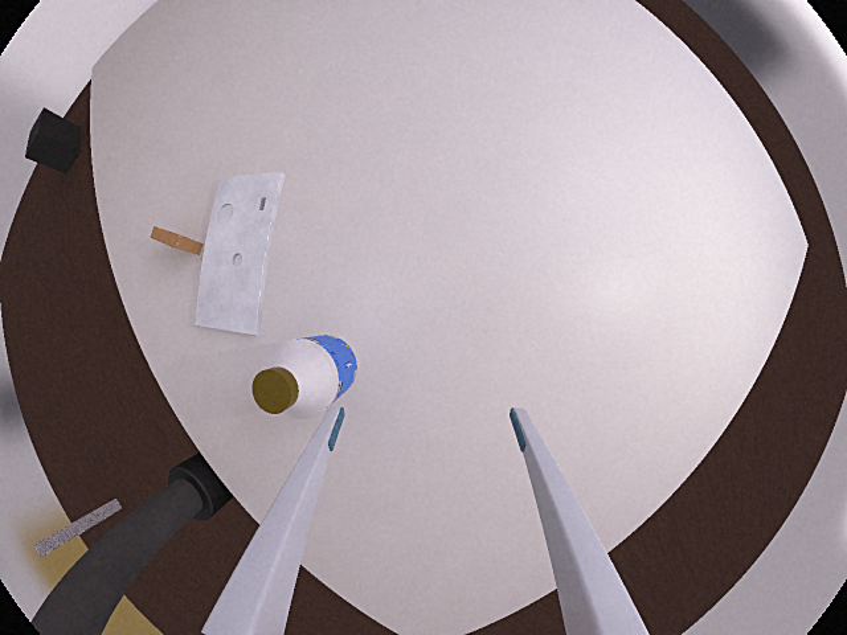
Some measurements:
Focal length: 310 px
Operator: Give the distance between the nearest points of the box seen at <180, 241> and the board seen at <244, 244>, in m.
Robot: 0.010
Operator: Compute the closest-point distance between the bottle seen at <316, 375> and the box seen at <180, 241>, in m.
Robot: 0.196
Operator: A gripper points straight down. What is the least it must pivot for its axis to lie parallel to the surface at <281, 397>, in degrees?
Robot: 90
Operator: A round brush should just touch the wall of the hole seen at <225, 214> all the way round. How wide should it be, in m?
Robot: 0.027
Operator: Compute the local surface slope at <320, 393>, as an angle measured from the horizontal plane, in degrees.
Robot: 55
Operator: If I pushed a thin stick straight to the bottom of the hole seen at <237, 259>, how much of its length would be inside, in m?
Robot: 0.006
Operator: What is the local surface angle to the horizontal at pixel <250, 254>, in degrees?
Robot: 0
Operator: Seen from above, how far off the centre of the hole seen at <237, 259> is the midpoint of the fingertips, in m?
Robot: 0.247
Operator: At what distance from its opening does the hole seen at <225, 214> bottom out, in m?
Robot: 0.004
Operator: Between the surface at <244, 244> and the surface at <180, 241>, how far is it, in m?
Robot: 0.083
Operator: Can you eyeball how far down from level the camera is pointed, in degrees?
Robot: 89
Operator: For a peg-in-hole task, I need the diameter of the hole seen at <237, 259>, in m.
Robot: 0.015
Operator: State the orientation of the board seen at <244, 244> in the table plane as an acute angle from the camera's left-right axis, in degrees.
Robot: 84
